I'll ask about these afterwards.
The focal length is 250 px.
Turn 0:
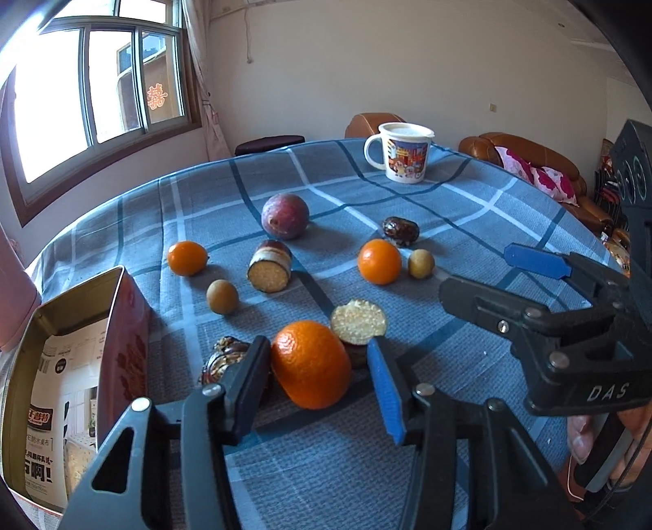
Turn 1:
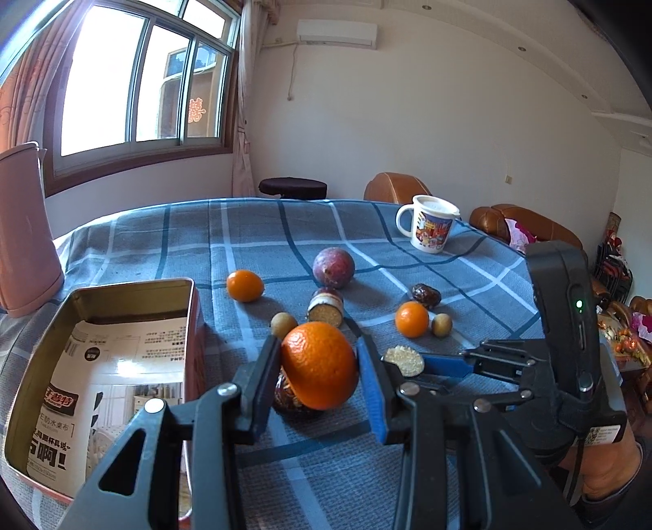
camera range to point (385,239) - 49 cm
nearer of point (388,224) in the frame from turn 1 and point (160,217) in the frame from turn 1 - point (160,217) in the frame from turn 1
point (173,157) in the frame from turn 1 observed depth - 132 cm
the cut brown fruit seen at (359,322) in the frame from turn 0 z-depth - 14 cm
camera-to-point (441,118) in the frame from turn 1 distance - 192 cm
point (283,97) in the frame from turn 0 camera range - 192 cm
